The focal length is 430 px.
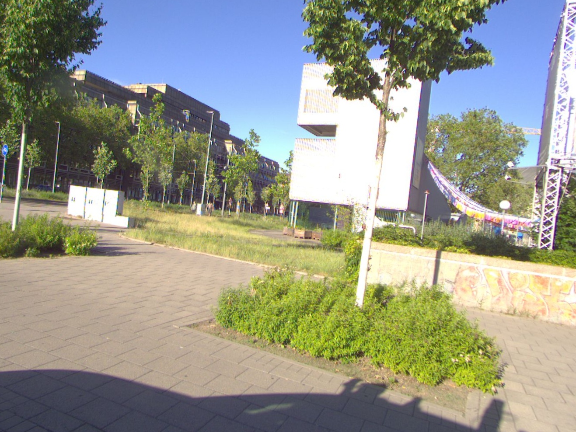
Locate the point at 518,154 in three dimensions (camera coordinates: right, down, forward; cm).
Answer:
(3761, -979, 7498)

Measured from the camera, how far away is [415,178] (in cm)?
3356

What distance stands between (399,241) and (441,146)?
7640 cm

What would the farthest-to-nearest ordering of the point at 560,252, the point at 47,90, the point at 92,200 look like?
the point at 92,200
the point at 560,252
the point at 47,90

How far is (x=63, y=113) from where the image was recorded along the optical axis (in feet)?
28.5

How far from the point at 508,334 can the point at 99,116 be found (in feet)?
239

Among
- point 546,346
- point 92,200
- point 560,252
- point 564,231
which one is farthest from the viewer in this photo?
point 92,200

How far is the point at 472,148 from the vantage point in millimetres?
67620

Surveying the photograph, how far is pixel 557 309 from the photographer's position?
308 inches

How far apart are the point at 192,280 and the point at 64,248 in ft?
10.1

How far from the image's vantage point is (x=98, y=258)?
8.37 meters

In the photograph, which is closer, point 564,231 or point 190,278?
point 190,278

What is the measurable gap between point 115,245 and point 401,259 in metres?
6.77

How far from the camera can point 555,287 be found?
784cm

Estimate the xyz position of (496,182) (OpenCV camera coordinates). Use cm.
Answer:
(3162, -489, 6938)

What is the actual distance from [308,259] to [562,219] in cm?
916

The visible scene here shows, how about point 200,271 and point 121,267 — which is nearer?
point 121,267

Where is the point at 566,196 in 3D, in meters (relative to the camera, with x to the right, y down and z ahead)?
(9.37, -0.63, 15.57)

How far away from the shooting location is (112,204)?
60.0ft

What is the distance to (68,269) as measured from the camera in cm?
693

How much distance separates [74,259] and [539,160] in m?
17.0

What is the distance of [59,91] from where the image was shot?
842cm

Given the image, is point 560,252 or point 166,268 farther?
point 560,252
